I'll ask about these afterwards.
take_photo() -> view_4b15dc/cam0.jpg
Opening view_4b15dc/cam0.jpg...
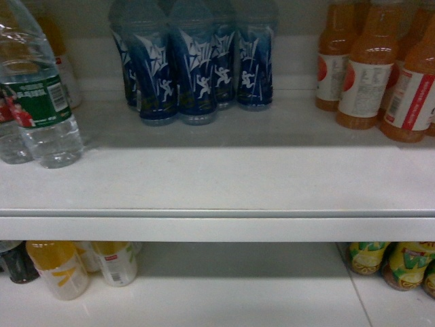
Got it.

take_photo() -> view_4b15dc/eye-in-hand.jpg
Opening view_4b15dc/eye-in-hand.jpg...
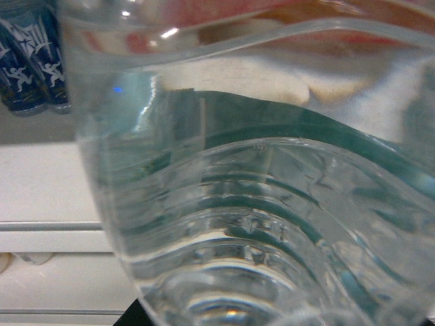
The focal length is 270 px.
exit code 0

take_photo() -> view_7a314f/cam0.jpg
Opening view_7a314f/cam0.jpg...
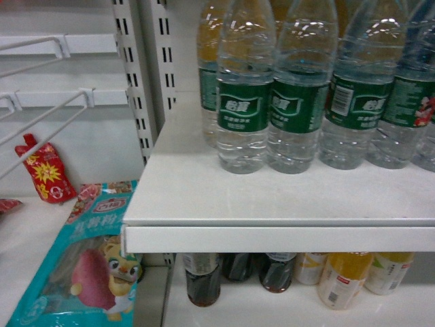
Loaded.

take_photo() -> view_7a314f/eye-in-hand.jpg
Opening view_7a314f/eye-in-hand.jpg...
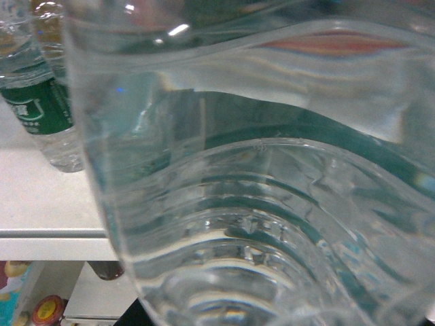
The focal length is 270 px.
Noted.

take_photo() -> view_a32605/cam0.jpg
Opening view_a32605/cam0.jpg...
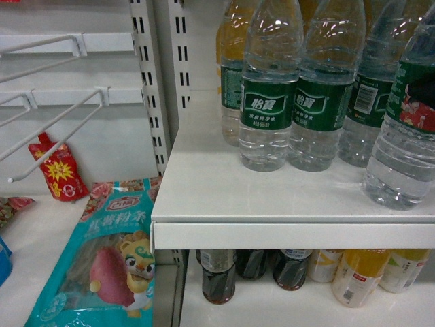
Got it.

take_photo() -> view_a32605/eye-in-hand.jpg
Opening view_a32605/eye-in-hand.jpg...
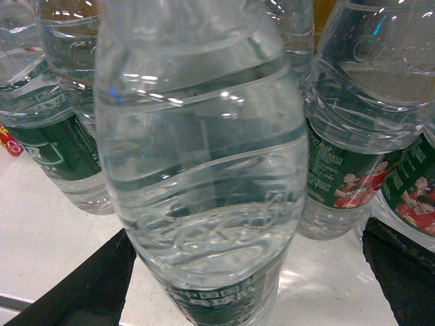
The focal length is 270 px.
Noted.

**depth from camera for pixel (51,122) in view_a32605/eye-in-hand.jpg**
around 16.3 centimeters

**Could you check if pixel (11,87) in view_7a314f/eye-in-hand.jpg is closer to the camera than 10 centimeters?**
no

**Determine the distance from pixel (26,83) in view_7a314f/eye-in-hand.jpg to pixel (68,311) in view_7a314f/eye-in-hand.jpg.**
around 49.2 centimeters

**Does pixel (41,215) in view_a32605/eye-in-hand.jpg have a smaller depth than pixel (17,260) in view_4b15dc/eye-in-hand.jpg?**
yes

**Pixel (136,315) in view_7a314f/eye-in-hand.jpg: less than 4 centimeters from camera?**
no

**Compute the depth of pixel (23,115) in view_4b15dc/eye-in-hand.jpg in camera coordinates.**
around 43.8 centimeters

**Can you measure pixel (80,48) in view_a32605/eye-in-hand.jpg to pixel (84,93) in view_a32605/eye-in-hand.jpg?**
around 2.1 centimeters

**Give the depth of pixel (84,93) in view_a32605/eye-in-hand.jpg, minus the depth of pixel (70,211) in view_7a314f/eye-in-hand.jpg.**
-16.5 centimeters

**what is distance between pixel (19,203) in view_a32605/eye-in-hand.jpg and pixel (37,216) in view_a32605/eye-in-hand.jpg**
around 3.0 centimeters

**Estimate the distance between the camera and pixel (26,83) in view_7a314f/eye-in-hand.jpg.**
around 25.2 centimeters

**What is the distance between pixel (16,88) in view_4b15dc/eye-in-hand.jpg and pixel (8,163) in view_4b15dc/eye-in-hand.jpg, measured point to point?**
around 12.3 centimeters

